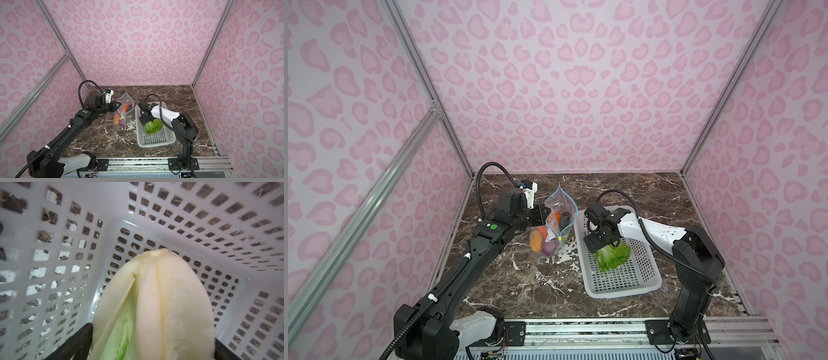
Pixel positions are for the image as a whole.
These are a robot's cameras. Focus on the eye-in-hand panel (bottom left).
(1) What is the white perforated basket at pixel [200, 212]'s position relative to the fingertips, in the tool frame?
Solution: 4.4 cm to the right, 9.0 cm up and 2.0 cm forward from the fingertips.
